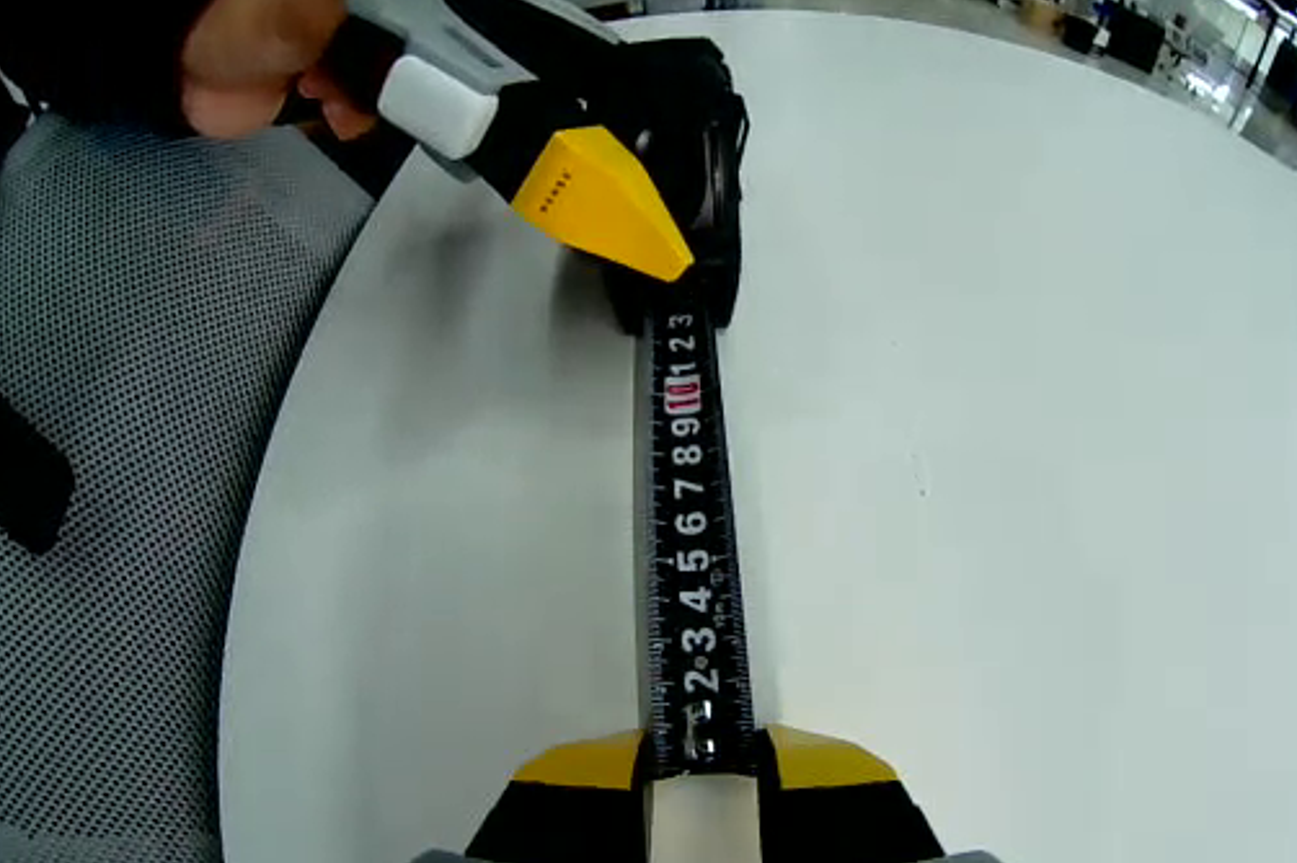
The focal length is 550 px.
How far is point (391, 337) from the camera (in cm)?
19.7
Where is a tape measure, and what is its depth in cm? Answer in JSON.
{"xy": [701, 706], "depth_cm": 11.6}
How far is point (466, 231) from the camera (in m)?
0.224
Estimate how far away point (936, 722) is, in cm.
12.3
